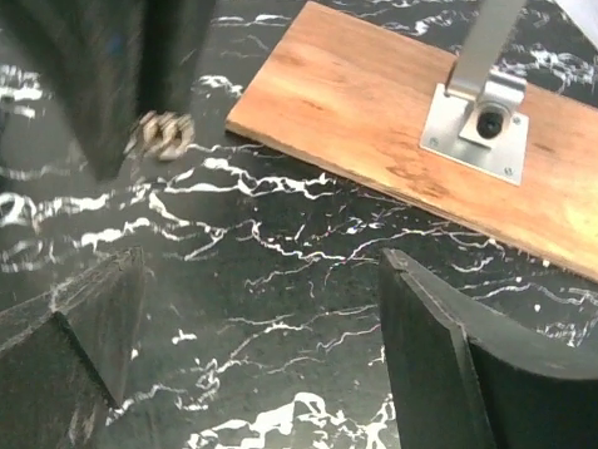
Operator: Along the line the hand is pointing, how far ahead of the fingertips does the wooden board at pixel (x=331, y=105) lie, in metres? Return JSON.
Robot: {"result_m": 0.32}
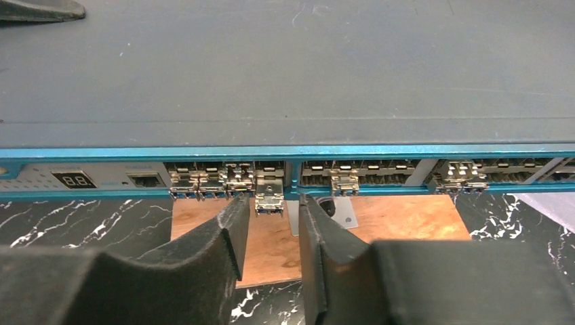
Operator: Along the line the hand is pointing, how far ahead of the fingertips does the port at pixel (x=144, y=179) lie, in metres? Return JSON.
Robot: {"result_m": 0.01}
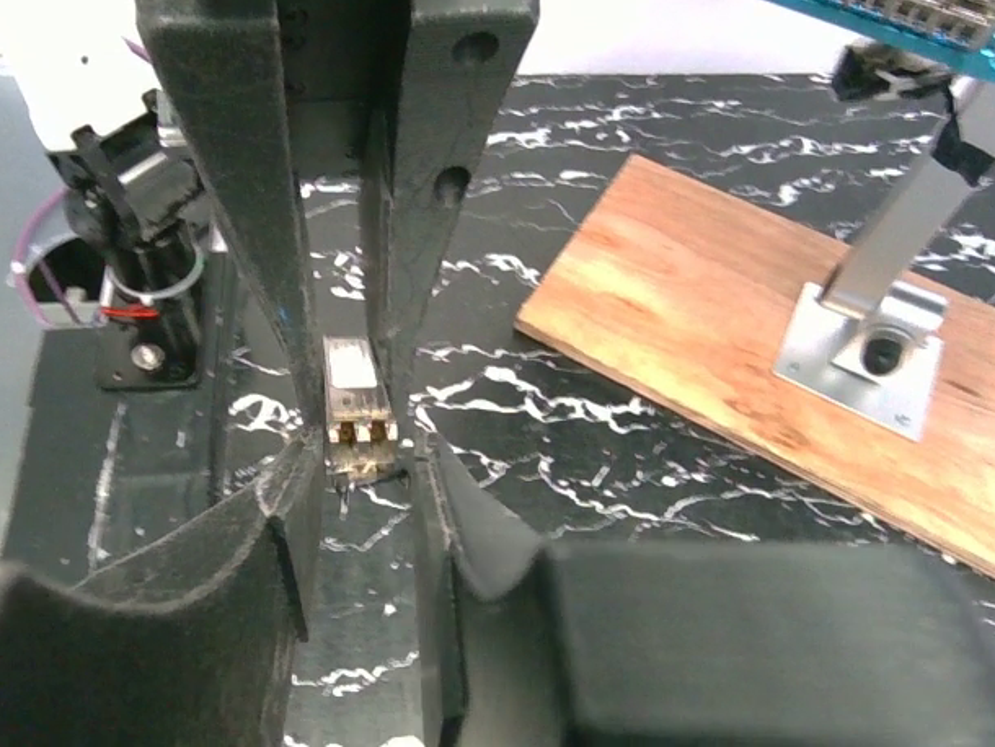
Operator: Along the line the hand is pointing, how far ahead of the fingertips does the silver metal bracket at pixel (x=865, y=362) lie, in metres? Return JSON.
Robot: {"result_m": 0.21}
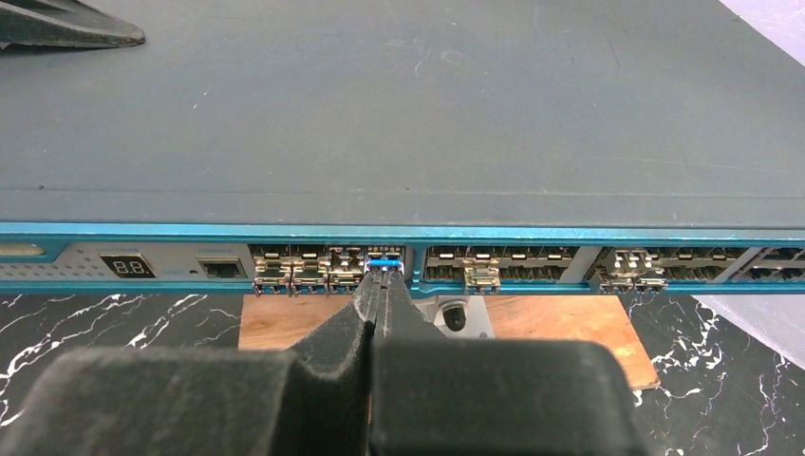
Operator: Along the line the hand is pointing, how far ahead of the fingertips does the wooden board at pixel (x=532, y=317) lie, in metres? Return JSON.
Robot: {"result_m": 0.14}
